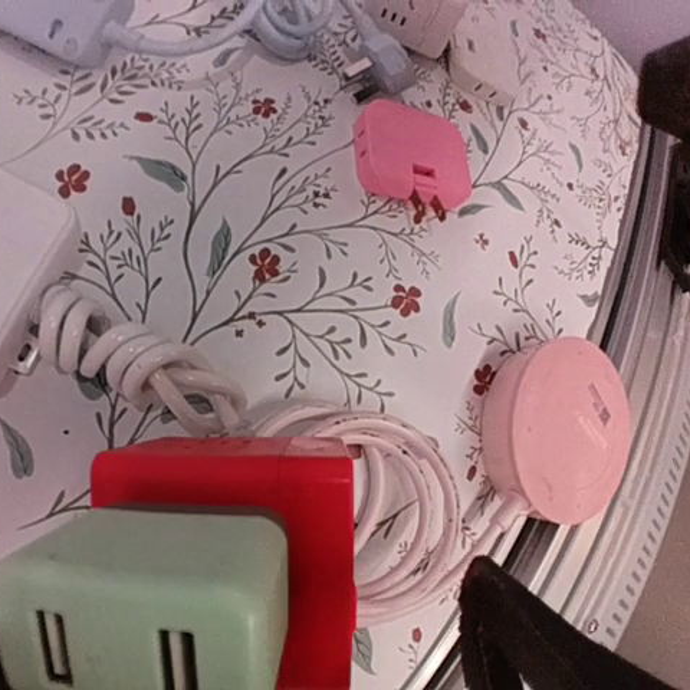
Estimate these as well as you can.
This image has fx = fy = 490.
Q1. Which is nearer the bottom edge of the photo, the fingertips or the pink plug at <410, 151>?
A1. The fingertips are closer to the bottom edge than the pink plug at <410, 151>.

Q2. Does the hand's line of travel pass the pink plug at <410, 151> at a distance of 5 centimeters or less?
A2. no

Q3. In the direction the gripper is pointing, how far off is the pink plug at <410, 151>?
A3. 19.6 centimeters or so.

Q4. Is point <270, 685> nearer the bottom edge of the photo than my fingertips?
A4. Yes.

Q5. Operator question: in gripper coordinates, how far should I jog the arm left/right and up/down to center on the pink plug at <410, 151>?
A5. You'd move 7.1 centimeters right and 7.6 centimeters up.

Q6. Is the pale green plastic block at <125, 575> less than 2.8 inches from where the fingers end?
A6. yes

